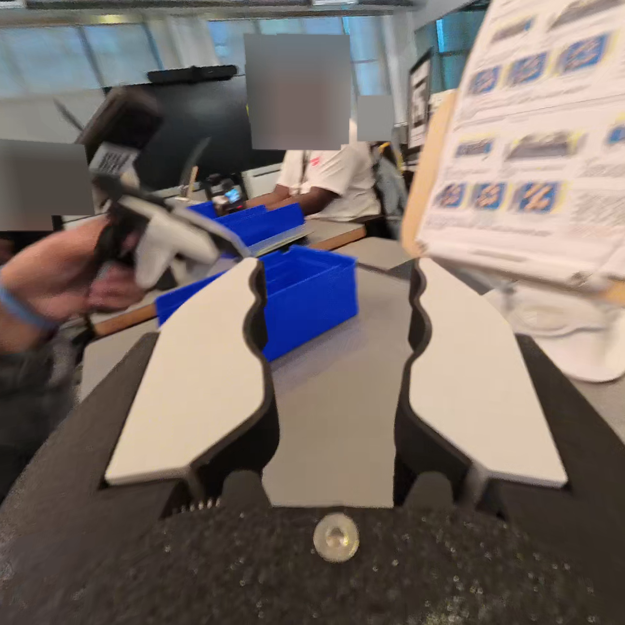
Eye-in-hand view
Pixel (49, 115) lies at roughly 4289 mm from the camera.
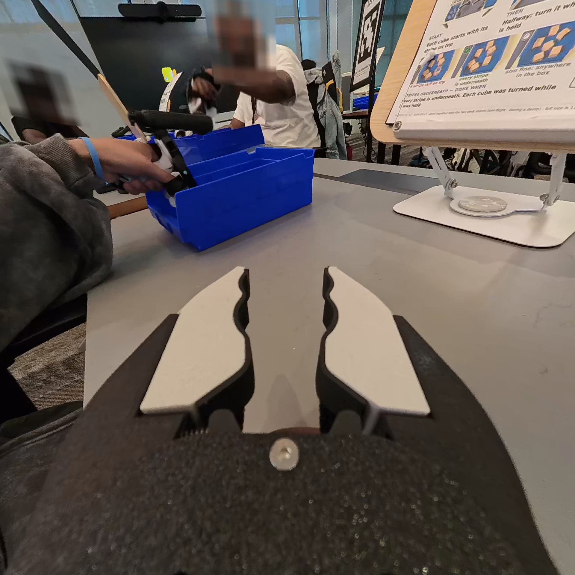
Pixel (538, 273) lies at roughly 259 mm from the camera.
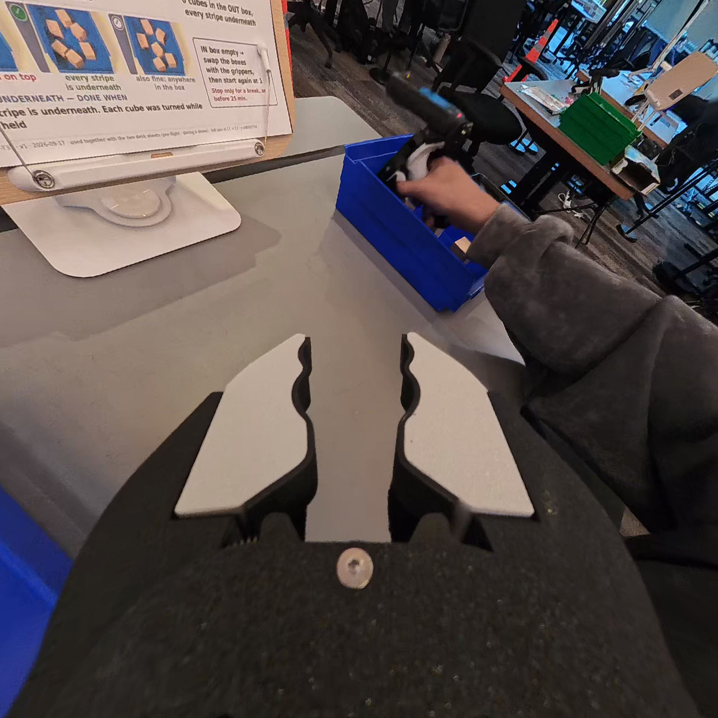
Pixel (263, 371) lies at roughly 101 mm from the camera.
